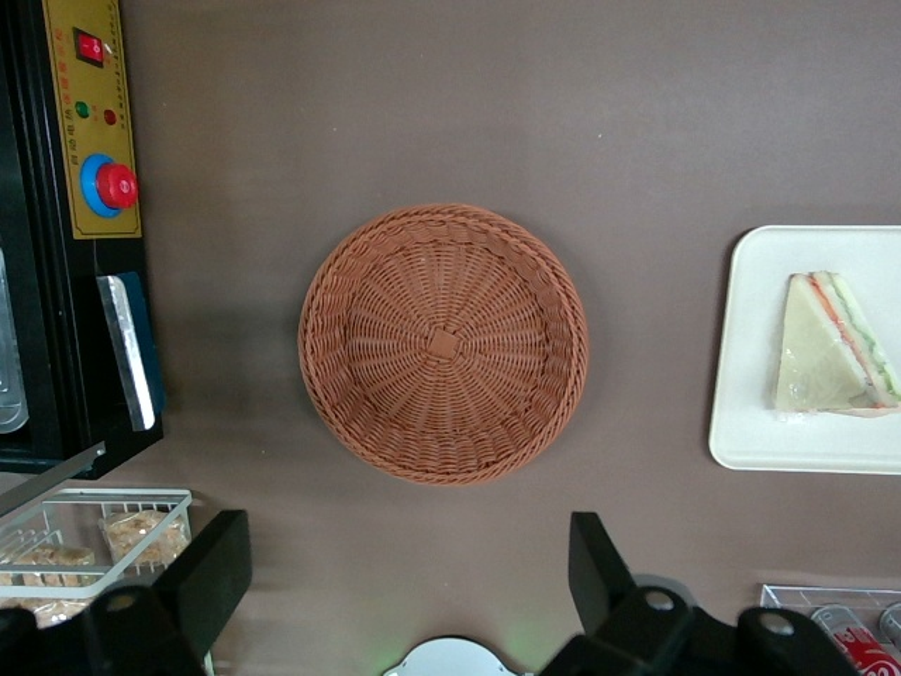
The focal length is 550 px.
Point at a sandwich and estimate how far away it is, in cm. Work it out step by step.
Location: (834, 347)
Opposite edges: (837, 411), (843, 281)
Span in pixels = √((843 - 837)² + (411 - 281)²) = 130 px
Real span ≈ 13.3 cm
Distance = focal length × real span / span in pixels = 550 × 13.3 / 130 = 56.3 cm
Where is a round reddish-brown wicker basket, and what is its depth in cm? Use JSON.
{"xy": [441, 344], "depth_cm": 59.3}
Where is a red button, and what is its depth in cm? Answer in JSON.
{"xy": [110, 185], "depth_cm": 50.5}
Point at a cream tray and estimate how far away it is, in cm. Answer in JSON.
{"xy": [745, 352], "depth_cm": 57.5}
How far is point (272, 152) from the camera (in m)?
0.568
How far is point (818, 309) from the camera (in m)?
0.550
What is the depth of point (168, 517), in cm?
62.2
